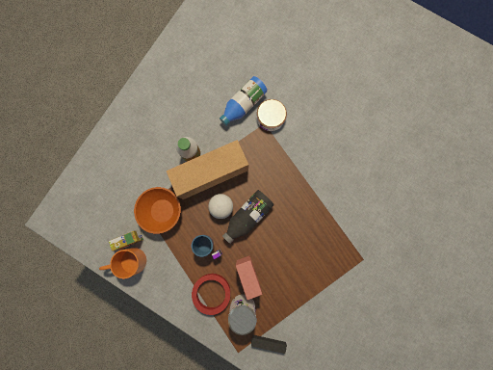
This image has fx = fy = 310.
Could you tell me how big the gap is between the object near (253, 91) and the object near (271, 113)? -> 1.2 centimetres.
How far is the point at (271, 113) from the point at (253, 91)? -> 7.7 centimetres.
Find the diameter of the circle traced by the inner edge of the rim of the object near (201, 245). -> 4.8 centimetres.
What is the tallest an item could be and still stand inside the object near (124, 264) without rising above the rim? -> 6.4 centimetres.
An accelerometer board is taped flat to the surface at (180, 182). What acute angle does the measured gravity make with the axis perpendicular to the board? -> 0 degrees.
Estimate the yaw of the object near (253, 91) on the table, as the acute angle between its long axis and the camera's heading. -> 42 degrees.
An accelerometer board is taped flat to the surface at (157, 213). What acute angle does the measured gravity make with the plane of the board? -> 89 degrees.
